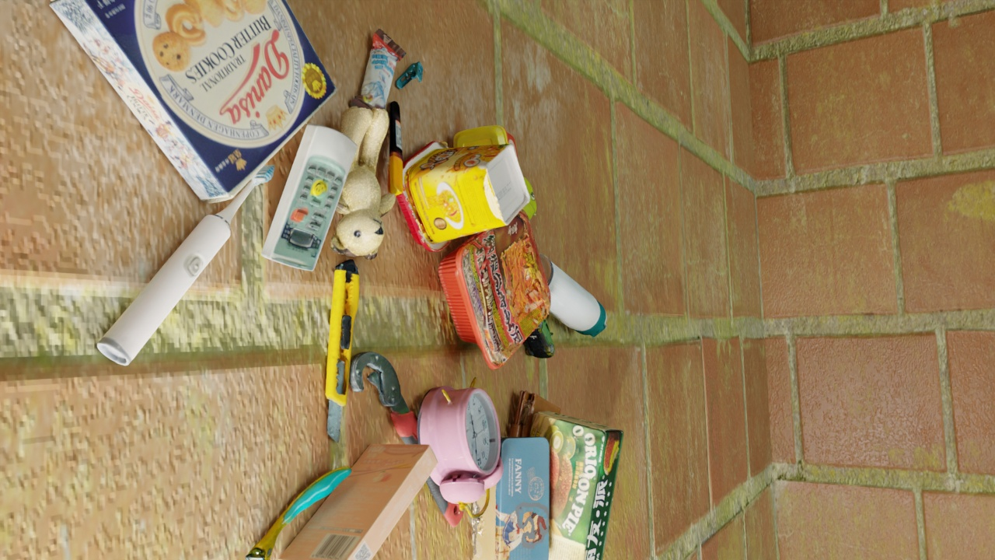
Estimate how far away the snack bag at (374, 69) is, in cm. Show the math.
Endpoints: (384, 31), (359, 107)
Actual size ≈ 8.9 cm
Size in the image = sqrt((384 - 359)^2 + (107 - 31)^2) = 80 px
Focal length ≈ 710 px
Depth = focal length * actual size / size in the image = 710 * 8.9 / 80 = 79.0 cm
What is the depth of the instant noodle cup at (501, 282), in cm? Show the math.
Endpoints: (470, 236), (508, 360)
Actual size ≈ 16.8 cm
Size in the image = sqrt((508 - 470)^2 + (360 - 236)^2) = 130 px
Depth = focal length * actual size / size in the image = 710 * 16.8 / 130 = 91.8 cm
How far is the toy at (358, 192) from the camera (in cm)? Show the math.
Endpoints: (373, 108), (359, 256)
Actual size ≈ 15.3 cm
Size in the image = sqrt((373 - 359)^2 + (256 - 108)^2) = 149 px
Depth = focal length * actual size / size in the image = 710 * 15.3 / 149 = 72.9 cm
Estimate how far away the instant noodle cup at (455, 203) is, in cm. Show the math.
Endpoints: (397, 196), (529, 196)
Actual size ≈ 15.7 cm
Size in the image = 529 - 397 = 132 px
Depth = focal length * actual size / size in the image = 710 * 15.7 / 132 = 84.4 cm
